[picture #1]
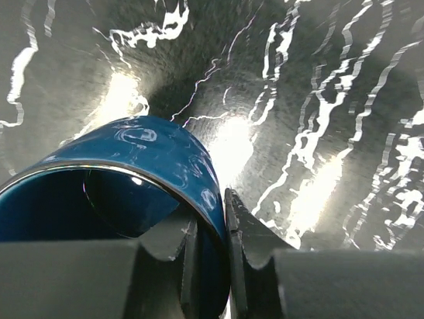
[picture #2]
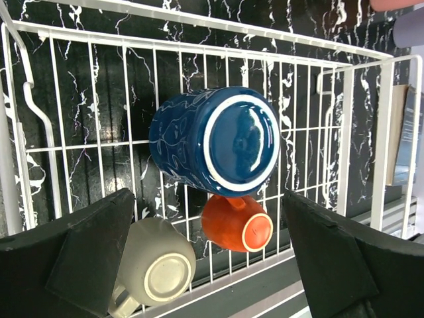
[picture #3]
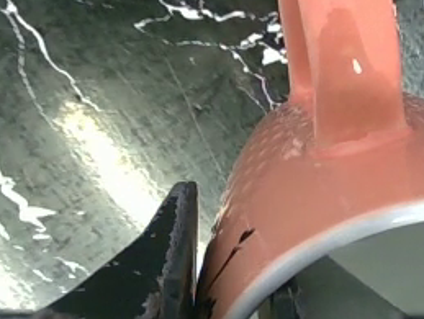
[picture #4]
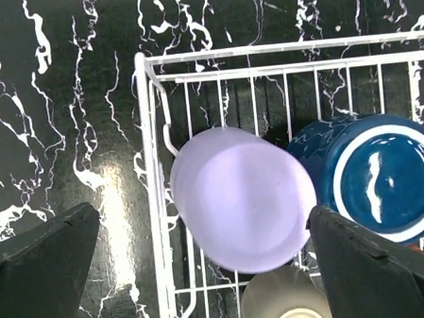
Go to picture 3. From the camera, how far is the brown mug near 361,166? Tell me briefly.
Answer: 105 millimeters, roughly.
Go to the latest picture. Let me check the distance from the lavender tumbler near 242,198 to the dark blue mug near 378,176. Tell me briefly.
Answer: Best guess: 100 millimeters.
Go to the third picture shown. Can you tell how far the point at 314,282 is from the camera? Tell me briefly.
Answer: 90 millimeters from the camera.
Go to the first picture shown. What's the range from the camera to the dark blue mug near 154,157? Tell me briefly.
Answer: That's 102 millimeters.
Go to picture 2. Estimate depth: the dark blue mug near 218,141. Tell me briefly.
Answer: About 177 millimeters from the camera.
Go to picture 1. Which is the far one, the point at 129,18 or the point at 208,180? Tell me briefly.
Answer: The point at 129,18, I'd say.
